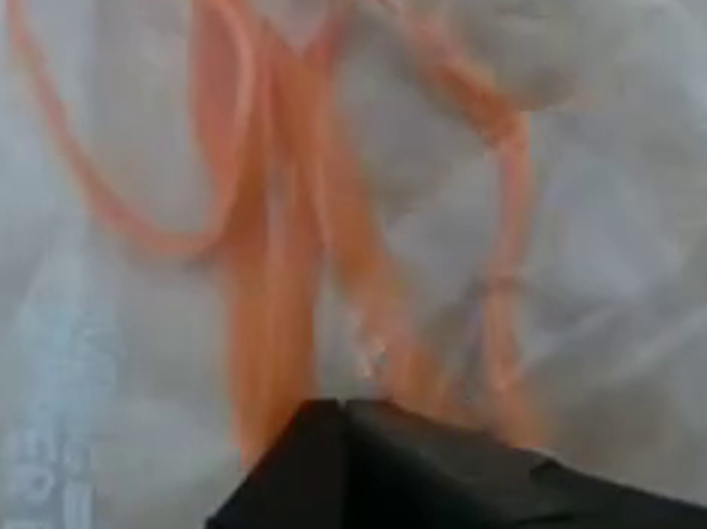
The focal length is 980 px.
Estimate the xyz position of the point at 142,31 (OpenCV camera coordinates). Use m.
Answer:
(-0.025, -0.028, 0.114)

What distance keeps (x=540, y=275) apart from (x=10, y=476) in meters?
0.06

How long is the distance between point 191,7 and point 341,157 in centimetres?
2.5

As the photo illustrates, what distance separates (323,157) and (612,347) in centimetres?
3.8

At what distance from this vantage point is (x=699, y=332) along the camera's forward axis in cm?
11.0

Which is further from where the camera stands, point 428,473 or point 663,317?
point 663,317

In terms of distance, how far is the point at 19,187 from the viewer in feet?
0.37

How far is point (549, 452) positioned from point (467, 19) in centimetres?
4.9

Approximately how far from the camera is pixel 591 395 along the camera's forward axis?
0.11 m

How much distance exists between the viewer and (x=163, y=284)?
0.11 metres

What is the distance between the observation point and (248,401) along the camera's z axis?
0.11 metres

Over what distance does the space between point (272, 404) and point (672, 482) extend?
0.04 m

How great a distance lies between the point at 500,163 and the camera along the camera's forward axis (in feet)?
0.37

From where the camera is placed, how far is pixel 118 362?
111mm

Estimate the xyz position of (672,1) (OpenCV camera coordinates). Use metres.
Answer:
(0.035, -0.029, 0.113)

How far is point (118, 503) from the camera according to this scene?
0.11 m

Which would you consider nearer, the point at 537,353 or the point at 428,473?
the point at 428,473

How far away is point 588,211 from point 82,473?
0.210 feet

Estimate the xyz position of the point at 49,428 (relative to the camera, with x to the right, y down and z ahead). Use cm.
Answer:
(-3.5, 1.9, 10.9)

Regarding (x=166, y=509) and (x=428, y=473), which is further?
(x=166, y=509)

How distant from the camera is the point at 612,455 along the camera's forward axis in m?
0.11
